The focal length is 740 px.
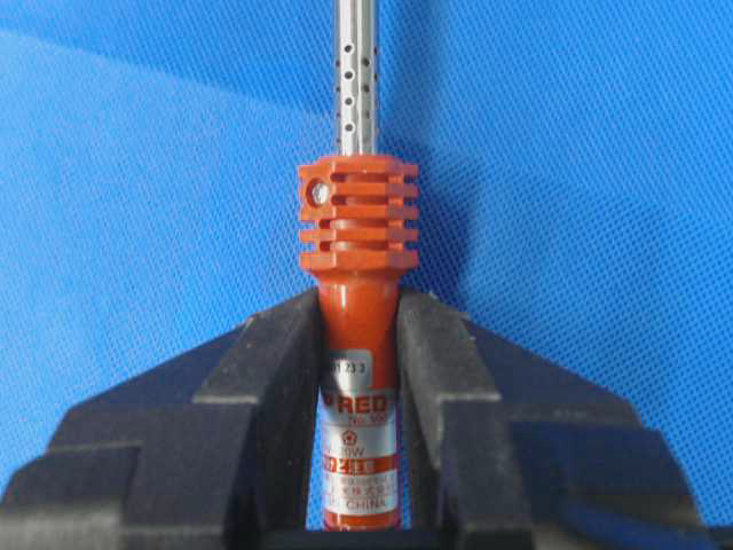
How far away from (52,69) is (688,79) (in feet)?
0.453

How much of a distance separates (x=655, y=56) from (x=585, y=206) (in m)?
0.034

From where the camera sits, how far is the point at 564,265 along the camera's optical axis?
15.3cm

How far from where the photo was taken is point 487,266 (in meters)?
0.155

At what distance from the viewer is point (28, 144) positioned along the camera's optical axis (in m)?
0.169

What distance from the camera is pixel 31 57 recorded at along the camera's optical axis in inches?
6.67

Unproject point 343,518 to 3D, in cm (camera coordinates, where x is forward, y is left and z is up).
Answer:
(15.2, 0.4, -4.8)

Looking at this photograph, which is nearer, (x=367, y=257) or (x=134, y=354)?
(x=367, y=257)

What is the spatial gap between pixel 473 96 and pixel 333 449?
3.11 inches

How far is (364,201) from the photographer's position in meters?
0.146

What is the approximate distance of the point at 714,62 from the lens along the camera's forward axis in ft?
0.494

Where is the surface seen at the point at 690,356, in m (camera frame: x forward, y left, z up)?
(0.150, -0.066, -0.014)

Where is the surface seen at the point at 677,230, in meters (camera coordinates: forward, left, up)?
(0.151, -0.064, 0.011)

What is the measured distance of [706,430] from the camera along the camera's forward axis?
0.149 m

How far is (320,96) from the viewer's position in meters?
0.159

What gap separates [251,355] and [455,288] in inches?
2.57

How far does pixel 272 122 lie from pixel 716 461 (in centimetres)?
11.5

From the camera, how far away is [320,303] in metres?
0.152

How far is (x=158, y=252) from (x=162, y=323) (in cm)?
1.6
